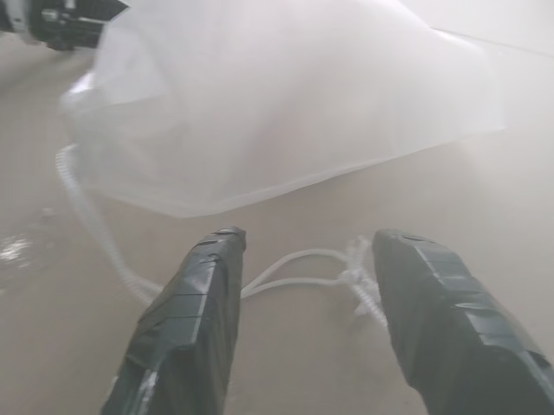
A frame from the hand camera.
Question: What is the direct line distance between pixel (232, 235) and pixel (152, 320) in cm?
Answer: 3.4

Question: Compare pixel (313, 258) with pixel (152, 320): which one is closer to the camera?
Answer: pixel (152, 320)

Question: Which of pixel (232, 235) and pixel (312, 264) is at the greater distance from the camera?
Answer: pixel (312, 264)

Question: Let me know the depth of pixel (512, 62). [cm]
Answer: 24.1

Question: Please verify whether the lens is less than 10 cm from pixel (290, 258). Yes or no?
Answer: no

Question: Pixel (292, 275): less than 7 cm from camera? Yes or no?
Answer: no

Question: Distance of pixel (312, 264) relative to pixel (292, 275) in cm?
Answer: 1.1

